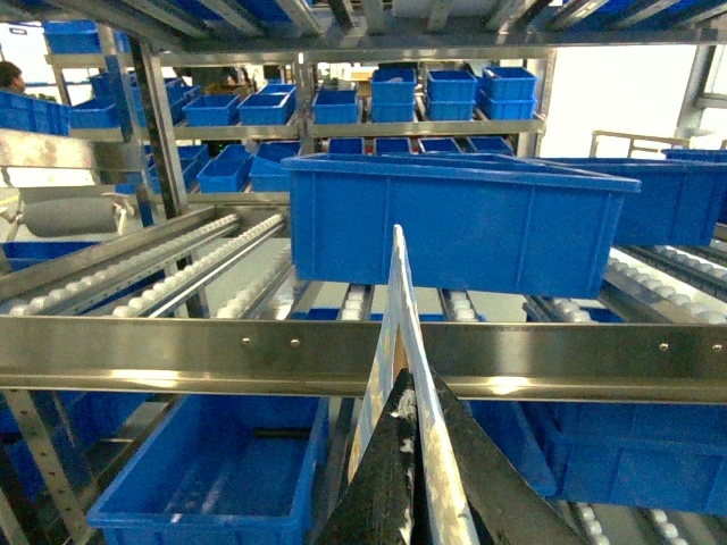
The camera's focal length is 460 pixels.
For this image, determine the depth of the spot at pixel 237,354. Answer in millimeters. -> about 548 mm
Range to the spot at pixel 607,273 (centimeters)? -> about 71.8 cm
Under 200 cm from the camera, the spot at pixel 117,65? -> yes
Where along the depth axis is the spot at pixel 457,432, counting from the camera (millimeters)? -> about 75 mm
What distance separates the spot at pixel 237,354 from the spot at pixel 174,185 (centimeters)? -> about 87.0 cm
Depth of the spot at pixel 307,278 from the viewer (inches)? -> about 27.2 in
